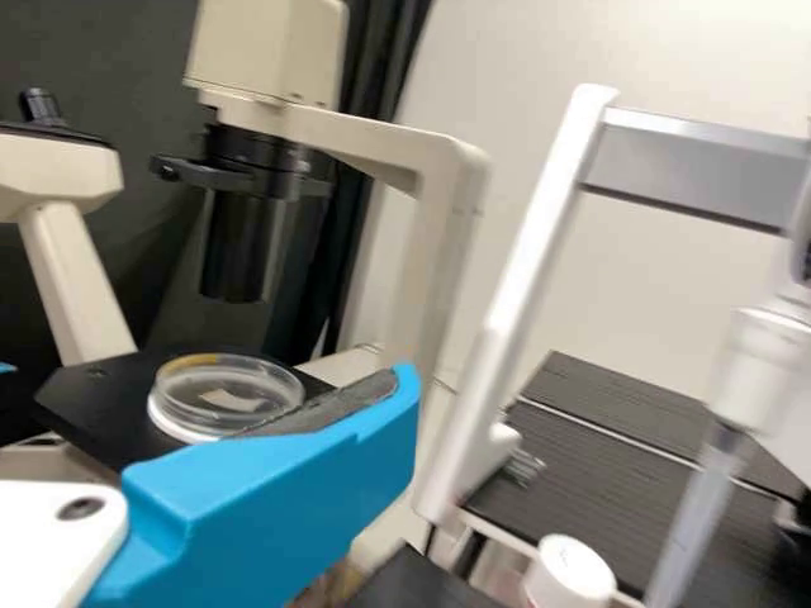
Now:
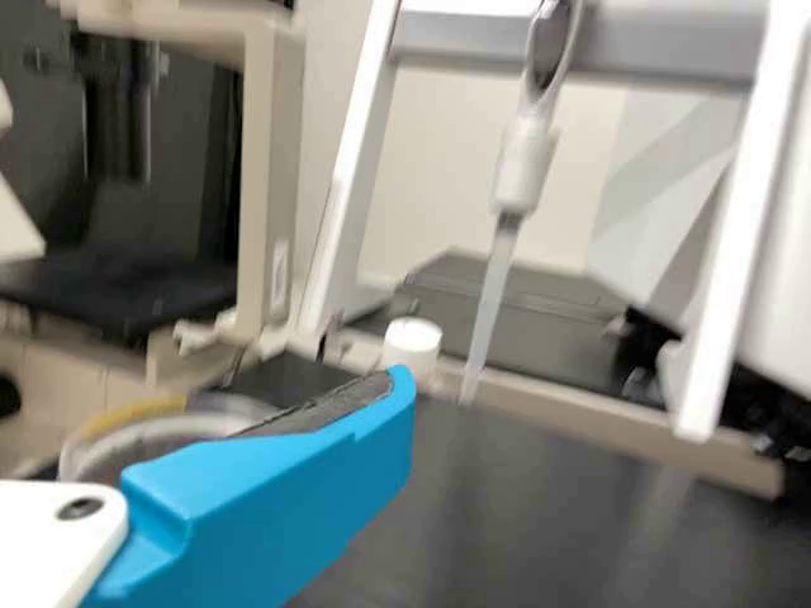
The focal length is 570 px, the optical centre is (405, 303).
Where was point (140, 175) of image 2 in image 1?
[258, 289]
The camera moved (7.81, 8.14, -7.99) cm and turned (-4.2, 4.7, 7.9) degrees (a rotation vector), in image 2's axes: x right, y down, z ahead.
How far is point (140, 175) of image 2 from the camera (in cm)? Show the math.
Same point in image 1: (258, 289)
Lens distortion: small
Corrected for the turn = (258, 289) rotated by (4.2, -4.7, -7.9) degrees = (203, 271)
Disparity in y = 271 - 175 = 96 px
Pixels from centre = 271 - 303 = -32 px
Depth = (focal length · move down - pixels from centre · move ahead) / disparity = (570 · 8.14 - (-32) · (-7.99)) / 96 = (4639.8 - 255.68) / 96 = 4384.12 / 96 = 45.7 cm
